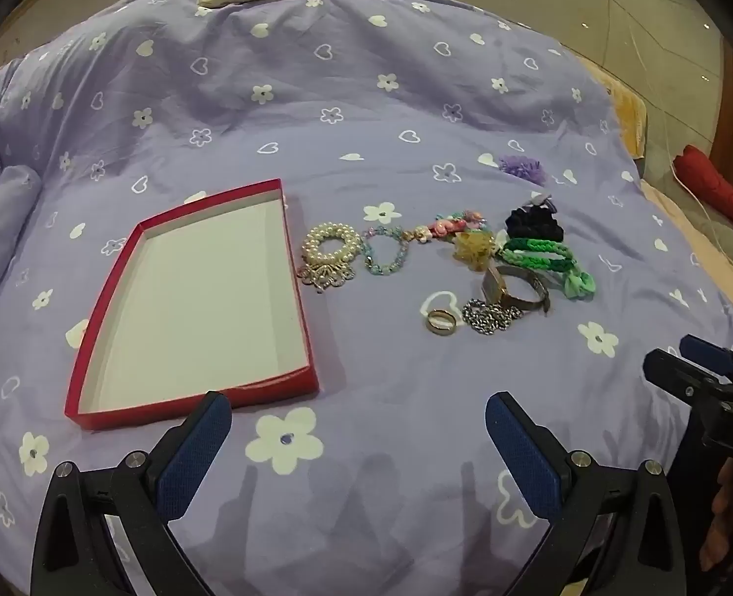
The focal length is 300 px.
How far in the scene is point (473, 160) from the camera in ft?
1.535

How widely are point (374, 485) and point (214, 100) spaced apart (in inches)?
23.87

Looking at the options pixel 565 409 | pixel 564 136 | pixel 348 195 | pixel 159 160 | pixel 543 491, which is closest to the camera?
pixel 543 491

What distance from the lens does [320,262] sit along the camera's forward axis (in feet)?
0.884

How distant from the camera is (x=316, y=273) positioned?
261mm

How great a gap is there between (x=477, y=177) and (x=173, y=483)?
1.536ft

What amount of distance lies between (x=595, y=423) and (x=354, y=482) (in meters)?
0.162

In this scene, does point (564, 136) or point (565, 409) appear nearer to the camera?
point (565, 409)

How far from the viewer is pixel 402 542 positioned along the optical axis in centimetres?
10.8

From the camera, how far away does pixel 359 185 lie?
1.228 ft

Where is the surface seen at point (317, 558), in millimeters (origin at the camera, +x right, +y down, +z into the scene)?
(-22, 120, 101)

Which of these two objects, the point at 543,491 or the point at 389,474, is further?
the point at 389,474

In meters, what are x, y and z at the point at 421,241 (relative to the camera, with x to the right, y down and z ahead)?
(0.056, -0.057, 0.299)

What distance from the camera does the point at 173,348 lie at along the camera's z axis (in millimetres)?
211

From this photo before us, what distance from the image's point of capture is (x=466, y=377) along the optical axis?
0.185 metres

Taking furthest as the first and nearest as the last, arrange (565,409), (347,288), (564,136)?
(564,136), (347,288), (565,409)

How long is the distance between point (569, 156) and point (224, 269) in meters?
0.725

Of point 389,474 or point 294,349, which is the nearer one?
point 389,474

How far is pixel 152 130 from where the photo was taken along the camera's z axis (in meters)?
0.396

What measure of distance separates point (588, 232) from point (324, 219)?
1.144 feet

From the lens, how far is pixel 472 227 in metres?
0.313

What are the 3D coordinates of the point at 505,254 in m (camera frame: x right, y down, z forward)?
(0.139, -0.044, 0.279)

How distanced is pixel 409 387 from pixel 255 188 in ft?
1.019
